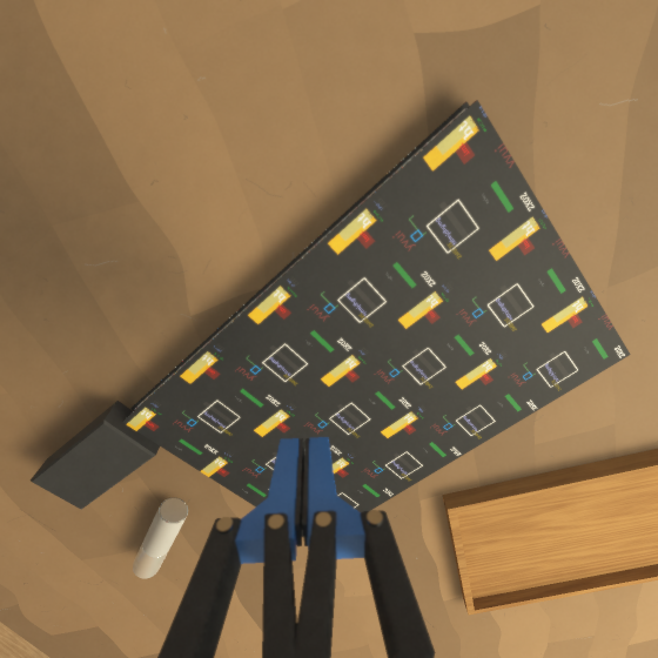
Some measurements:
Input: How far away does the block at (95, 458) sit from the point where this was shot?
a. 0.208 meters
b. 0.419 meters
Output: a
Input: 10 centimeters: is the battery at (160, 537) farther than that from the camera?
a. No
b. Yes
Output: b
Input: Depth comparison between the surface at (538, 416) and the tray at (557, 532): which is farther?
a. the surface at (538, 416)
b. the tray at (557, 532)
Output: b
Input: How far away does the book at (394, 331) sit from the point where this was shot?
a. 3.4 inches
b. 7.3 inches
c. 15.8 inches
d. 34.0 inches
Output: b
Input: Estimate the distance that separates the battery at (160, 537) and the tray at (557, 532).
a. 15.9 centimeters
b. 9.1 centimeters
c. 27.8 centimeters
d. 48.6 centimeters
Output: c
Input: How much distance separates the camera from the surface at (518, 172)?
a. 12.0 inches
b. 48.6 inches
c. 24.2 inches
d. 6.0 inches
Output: d
